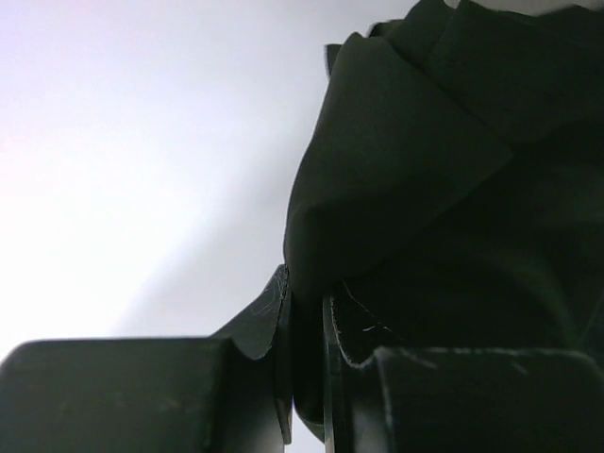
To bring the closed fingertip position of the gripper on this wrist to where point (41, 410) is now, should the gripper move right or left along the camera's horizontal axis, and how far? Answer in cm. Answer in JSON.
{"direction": "left", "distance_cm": 2.3}

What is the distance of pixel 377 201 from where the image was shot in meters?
0.133

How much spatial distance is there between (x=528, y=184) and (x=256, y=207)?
0.837ft

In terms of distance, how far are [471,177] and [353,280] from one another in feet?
0.224

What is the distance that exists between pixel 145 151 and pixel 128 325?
190mm

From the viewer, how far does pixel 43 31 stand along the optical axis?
0.686ft

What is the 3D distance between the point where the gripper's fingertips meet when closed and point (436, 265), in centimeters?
5.5

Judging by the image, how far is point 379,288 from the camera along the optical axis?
0.471 feet

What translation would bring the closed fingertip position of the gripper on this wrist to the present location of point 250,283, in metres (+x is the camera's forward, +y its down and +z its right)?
(0.284, 0.047, -0.067)

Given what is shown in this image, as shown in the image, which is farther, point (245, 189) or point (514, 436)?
point (245, 189)

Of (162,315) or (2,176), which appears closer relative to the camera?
(2,176)

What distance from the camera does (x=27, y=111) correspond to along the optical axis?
0.742 feet

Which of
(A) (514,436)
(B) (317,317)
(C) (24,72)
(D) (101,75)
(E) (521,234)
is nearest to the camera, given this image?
(A) (514,436)

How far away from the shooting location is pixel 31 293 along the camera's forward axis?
0.971ft

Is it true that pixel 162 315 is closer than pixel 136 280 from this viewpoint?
No

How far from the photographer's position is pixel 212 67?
272mm

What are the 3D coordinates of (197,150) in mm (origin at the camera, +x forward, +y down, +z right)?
(303, -63, -90)

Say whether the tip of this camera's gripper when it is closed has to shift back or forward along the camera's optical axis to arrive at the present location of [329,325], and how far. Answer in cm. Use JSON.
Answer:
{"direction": "back", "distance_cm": 5.9}

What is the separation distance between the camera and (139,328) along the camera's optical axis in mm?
380

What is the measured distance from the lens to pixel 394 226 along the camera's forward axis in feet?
0.456

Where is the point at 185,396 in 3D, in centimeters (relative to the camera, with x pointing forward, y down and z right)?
(3.3, 1.5, -1.1)

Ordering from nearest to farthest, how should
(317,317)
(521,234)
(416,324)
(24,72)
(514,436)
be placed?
(514,436) < (317,317) < (416,324) < (521,234) < (24,72)

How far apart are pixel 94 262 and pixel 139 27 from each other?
0.190m

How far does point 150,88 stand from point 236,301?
262 mm

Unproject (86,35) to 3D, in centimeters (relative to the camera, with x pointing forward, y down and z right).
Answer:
(22.0, -11.6, -13.3)

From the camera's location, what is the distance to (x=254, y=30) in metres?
0.273

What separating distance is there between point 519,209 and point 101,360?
7.05 inches
